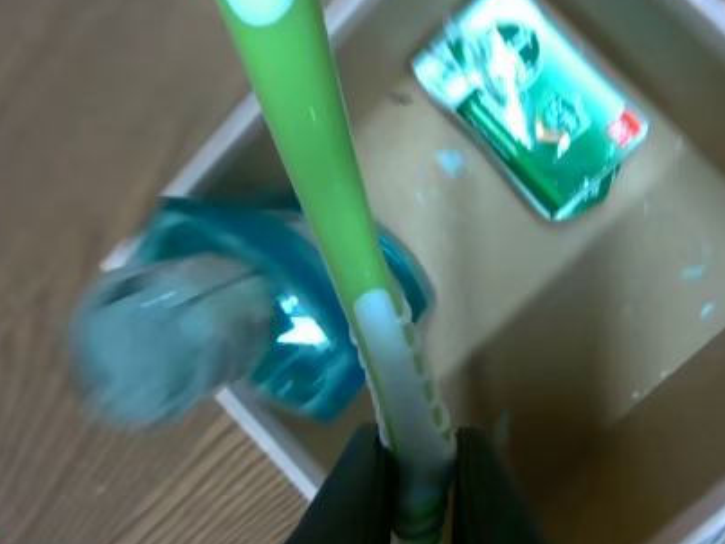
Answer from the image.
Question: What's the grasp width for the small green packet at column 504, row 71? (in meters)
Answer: It's about 0.052 meters across.

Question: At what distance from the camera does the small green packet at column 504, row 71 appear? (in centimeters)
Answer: 23.6 centimeters from the camera.

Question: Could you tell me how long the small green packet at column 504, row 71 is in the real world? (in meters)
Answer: It comes to about 0.094 meters.

